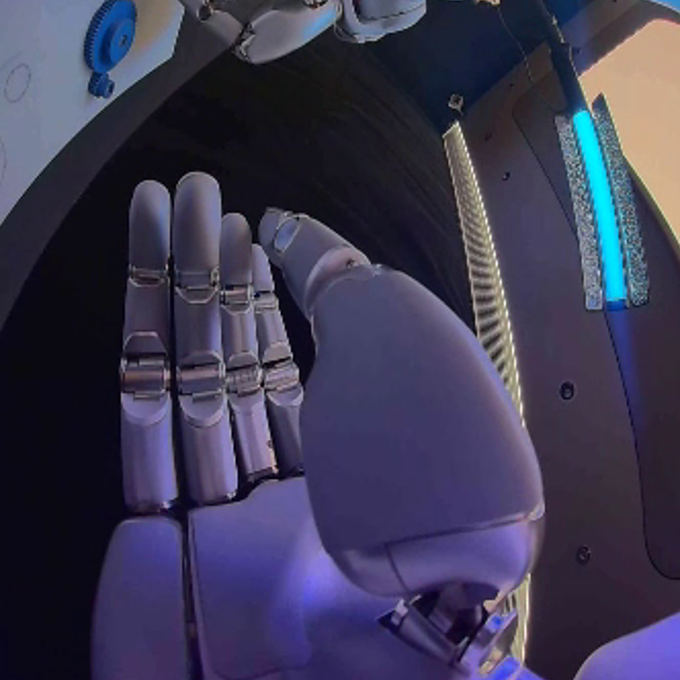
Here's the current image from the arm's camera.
d(the surface at x=527, y=261, the surface at x=111, y=123) (metres): 2.26
estimated depth of the surface at x=490, y=89 (metres): 2.34
the surface at x=490, y=89 to the surface at x=486, y=265 straight line (metres): 1.85
estimated depth of the surface at x=527, y=261 (metres): 1.73
measured distance the surface at x=502, y=103 to the surface at x=549, y=404 (metres): 2.42
the surface at x=549, y=404 or the surface at x=486, y=265 in front: surface at x=549, y=404
the surface at x=529, y=109 depth (metres): 1.86
the surface at x=502, y=103 depth (from camera) (metres): 2.15
